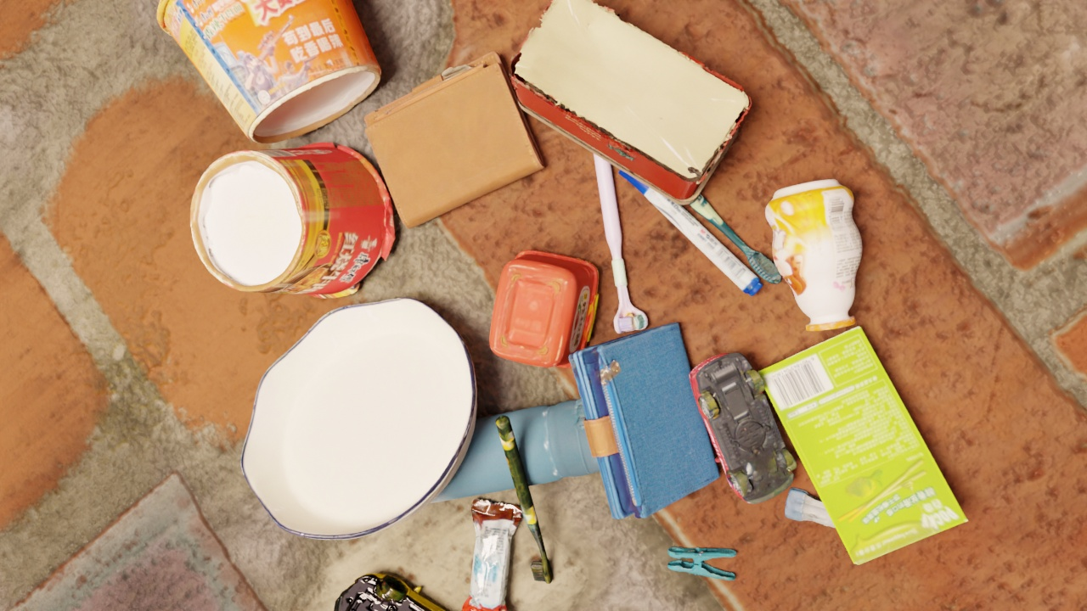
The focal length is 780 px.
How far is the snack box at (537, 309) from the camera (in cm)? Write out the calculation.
Edge pixels: (543, 251), (543, 367)
True size parallel to the image plane: about 9.2 cm
Apparent size = 367 - 251 = 116 px
Distance from the camera = focal length * true size / apparent size = 780 * 9.2 / 116 = 61.9 cm
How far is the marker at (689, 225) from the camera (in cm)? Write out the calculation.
Edge pixels: (623, 171), (754, 295)
True size parallel to the image plane: about 14.3 cm
Apparent size = sqrt((754 - 623)^2 + (295 - 171)^2) = 180 px
Distance from the camera = focal length * true size / apparent size = 780 * 14.3 / 180 = 62.0 cm
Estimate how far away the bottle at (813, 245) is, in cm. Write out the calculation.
Edge pixels: (805, 182), (832, 329)
True size parallel to the image plane: about 11.0 cm
Apparent size = sqrt((832 - 805)^2 + (329 - 182)^2) = 149 px
Distance from the camera = focal length * true size / apparent size = 780 * 11.0 / 149 = 57.6 cm
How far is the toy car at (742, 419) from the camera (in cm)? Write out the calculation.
Edge pixels: (715, 356), (772, 498)
True size parallel to the image plane: about 11.8 cm
Apparent size = sqrt((772 - 715)^2 + (498 - 356)^2) = 153 px
Distance from the camera = focal length * true size / apparent size = 780 * 11.8 / 153 = 60.2 cm
